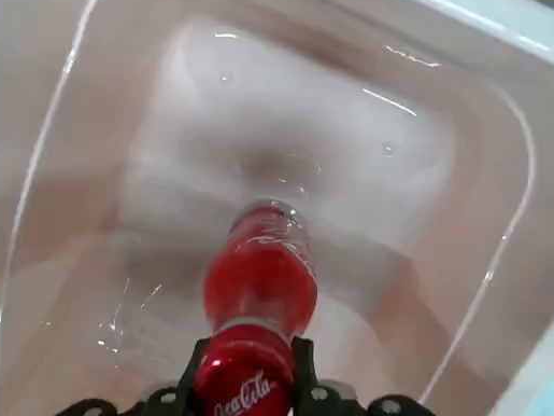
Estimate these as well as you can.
Can you tell how far the spot at pixel (123, 177) is from the camera? Measure in centimetres.
Answer: 27.8
Can you tell how far the bottle at pixel (260, 273) is from the camera? Measure in centimetres.
Answer: 17.6
Can you tell how far the spot at pixel (232, 180) is from the camera? Measure in centimetres.
Answer: 27.9
Can you tell how far the spot at pixel (136, 183) is from the camera? Measure in centimetres.
Answer: 28.4
